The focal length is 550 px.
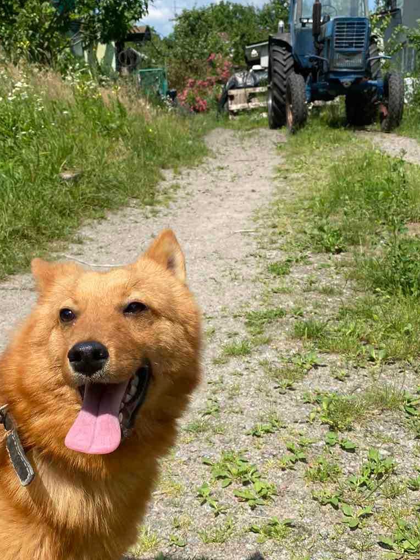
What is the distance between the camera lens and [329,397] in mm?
3444

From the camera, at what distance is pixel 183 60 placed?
97.7 ft

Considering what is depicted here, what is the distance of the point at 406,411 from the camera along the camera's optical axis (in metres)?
3.30

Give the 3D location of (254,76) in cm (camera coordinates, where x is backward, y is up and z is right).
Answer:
(-2073, 736, 158)

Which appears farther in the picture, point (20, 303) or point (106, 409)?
point (20, 303)

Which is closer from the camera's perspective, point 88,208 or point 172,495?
point 172,495

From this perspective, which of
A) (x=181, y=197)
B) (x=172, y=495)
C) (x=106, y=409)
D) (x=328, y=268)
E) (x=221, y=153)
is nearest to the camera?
(x=106, y=409)

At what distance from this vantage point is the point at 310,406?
3.45 metres

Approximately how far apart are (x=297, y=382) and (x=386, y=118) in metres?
11.0

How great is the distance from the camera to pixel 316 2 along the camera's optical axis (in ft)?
46.1

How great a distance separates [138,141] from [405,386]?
726 cm

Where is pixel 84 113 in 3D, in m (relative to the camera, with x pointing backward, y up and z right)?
(-9.26, 2.74, -2.08)

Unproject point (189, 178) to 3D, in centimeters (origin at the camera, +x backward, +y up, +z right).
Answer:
(-978, 177, -36)

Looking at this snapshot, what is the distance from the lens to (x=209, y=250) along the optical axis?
639cm

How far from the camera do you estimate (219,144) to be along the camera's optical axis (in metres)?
13.6

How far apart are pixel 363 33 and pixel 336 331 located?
10.7 metres

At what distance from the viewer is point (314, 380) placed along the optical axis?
3738mm

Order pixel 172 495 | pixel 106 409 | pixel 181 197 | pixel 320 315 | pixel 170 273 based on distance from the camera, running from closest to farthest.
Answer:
pixel 106 409, pixel 170 273, pixel 172 495, pixel 320 315, pixel 181 197

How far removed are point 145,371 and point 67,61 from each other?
1174 centimetres

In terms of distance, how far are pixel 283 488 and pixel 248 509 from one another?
0.24m

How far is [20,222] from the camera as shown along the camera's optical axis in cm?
618

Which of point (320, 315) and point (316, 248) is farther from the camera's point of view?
point (316, 248)

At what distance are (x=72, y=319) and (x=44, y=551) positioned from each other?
2.41ft
